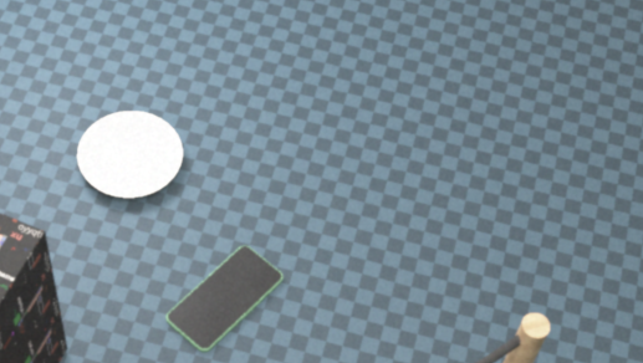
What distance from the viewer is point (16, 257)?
135.3 centimetres

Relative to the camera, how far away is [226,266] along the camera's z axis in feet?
5.540

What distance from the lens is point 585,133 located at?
1866mm

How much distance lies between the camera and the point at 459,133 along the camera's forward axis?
72.80 inches

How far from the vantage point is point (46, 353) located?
1537 mm

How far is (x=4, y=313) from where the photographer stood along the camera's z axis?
134.6 centimetres

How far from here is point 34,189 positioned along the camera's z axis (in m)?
1.740

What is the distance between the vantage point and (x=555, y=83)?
191.3 centimetres

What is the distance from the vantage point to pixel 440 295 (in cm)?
170.1

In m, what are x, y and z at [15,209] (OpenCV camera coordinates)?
(-0.414, 0.038, 1.720)
